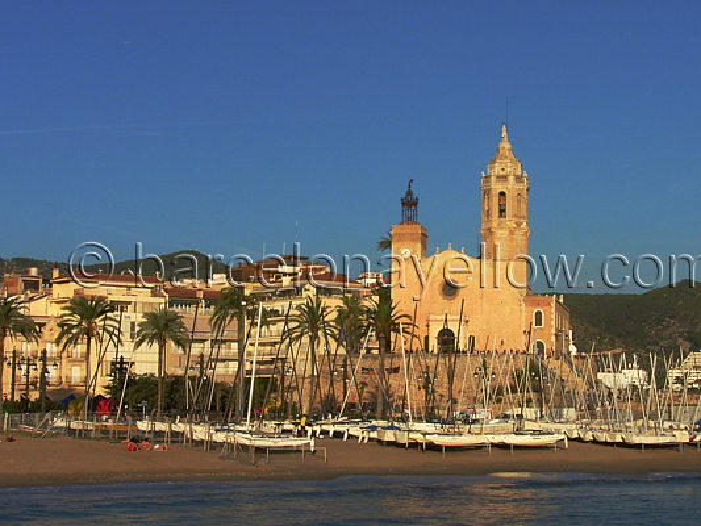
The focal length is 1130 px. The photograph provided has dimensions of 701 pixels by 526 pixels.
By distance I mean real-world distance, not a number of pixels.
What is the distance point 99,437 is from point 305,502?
1862cm

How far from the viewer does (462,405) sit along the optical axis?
78966 millimetres

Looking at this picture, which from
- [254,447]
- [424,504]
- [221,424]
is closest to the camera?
[424,504]

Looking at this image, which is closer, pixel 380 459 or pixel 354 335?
pixel 380 459

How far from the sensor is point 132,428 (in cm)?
5854

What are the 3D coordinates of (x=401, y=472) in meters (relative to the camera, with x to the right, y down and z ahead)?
(2.13, 8.69, 46.89)

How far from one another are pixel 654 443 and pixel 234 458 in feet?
71.1

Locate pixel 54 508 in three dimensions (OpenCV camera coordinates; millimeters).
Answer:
(-9296, 7713, 35965)

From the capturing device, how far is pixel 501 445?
52.5 m

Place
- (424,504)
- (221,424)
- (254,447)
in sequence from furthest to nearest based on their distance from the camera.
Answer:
(221,424) > (254,447) > (424,504)

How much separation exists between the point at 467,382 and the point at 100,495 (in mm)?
44072

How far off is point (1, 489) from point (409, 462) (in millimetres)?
17582

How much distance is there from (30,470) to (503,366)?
37.0 meters

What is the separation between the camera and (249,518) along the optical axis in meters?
35.3

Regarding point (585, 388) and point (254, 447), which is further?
point (585, 388)

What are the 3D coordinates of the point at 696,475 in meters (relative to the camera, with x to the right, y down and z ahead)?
(15.13, 9.30, 49.10)

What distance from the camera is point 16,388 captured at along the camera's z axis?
263ft

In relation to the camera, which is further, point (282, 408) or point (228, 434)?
point (282, 408)

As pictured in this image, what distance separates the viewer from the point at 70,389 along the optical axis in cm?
8066

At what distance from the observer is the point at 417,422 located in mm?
59539

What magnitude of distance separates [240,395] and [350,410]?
20967mm

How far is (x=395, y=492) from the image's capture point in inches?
1635

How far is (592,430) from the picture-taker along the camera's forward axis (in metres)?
58.9
